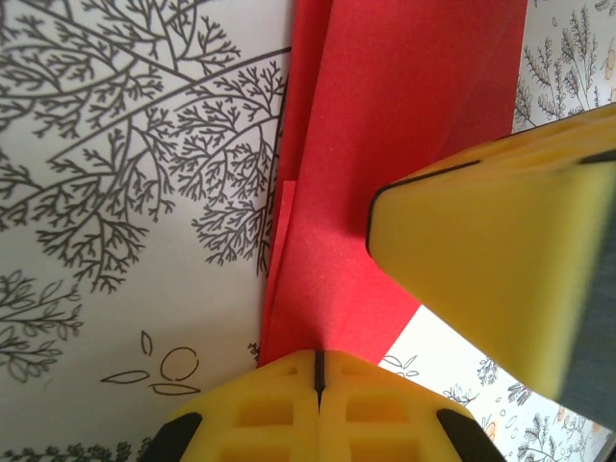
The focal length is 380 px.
Query: whats the distance to the red paper at (416, 74) from the gripper fingers
(Unit: inches) Round it. Just the number.
Result: 3
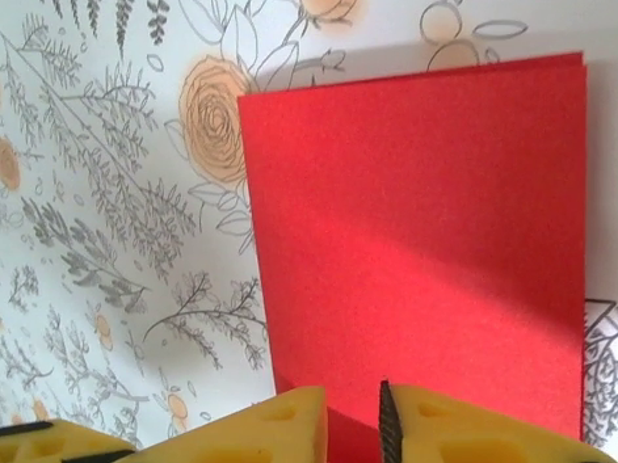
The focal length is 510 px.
Query: whats the distance to the red paper at (417, 200) from the gripper fingers
(Unit: inches) Round it. Just the number.
Result: 2
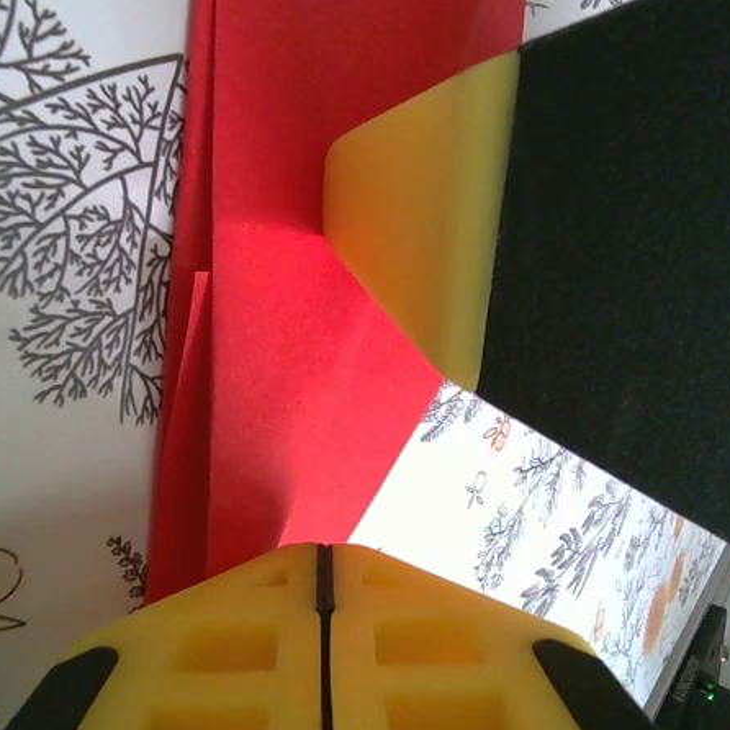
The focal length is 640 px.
Query: whats the distance to the red paper at (316, 36) from the gripper fingers
(Unit: inches) Round it. Just the number.
Result: 3
